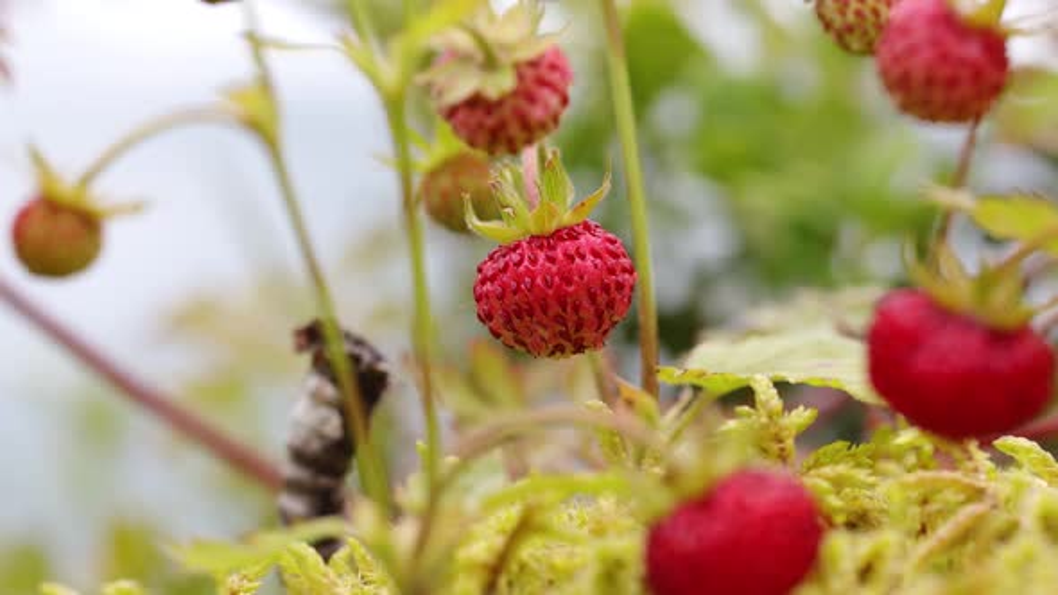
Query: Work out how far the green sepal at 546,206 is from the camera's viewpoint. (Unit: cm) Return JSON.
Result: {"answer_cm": 15}
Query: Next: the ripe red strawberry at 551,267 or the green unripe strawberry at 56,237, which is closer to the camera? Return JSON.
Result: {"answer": "ripe red strawberry"}
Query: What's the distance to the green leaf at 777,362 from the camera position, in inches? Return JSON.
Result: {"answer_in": 7}
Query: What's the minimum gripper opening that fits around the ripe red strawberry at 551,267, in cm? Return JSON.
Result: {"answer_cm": 1}
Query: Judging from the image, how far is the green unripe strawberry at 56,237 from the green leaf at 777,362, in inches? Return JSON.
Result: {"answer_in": 3}
